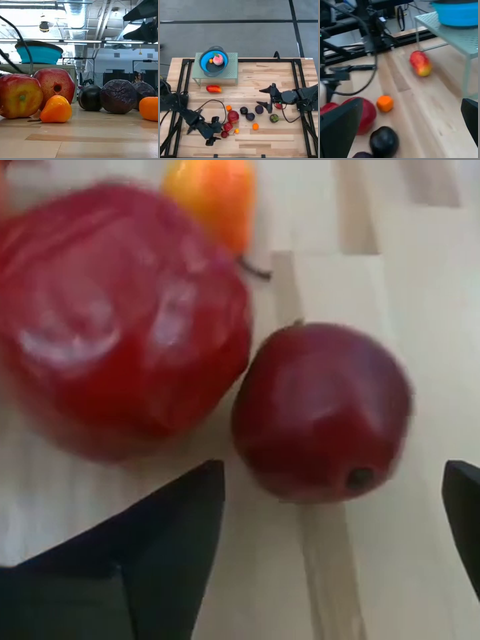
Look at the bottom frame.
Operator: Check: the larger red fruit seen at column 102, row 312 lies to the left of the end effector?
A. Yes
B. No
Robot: A
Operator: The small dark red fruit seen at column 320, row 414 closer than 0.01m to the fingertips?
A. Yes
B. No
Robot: B
